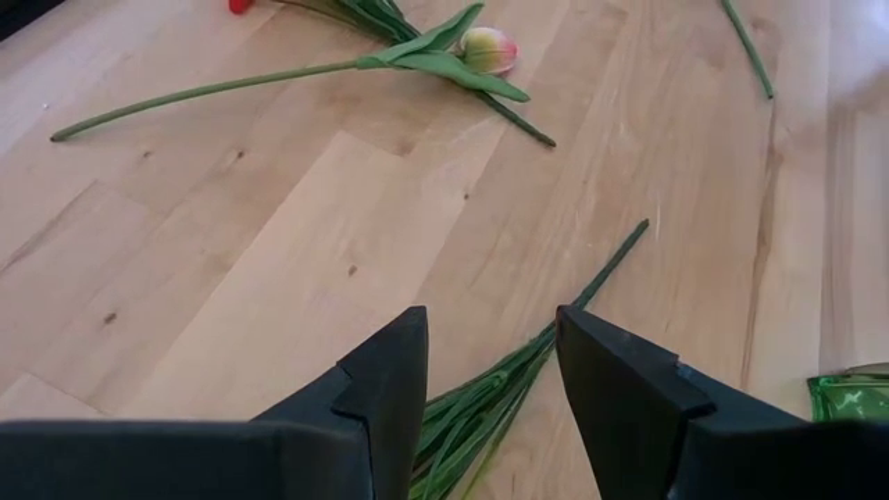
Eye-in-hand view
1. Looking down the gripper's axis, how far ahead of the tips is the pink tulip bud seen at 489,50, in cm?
I'd say 23.8 centimetres.
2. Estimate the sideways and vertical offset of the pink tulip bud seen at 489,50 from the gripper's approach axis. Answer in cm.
It's 1.7 centimetres to the right and 8.2 centimetres up in the gripper's frame.
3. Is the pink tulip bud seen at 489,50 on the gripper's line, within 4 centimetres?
Nope
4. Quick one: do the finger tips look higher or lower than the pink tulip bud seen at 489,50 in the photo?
The finger tips are lower in the photo.
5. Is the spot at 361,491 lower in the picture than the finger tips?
Yep.
